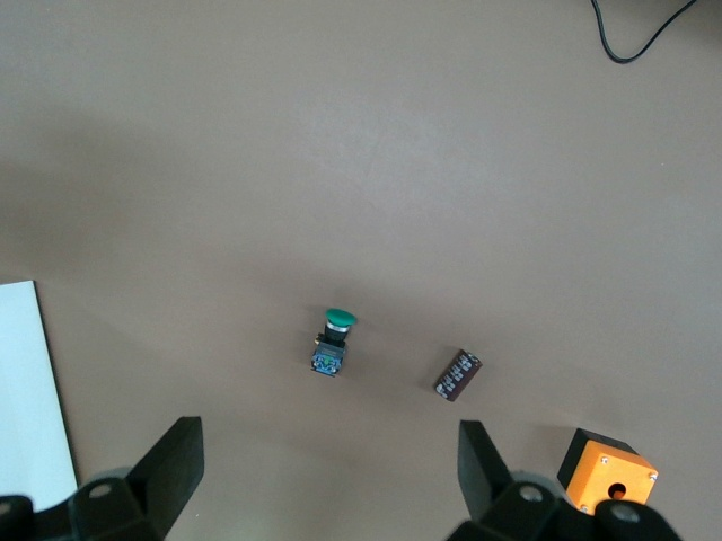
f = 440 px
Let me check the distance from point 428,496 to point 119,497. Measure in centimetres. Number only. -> 56.4
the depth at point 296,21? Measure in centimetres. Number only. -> 51.7
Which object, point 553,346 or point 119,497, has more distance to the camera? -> point 553,346
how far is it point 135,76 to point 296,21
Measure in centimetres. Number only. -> 20.9
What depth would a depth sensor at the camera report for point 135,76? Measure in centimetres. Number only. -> 53.4
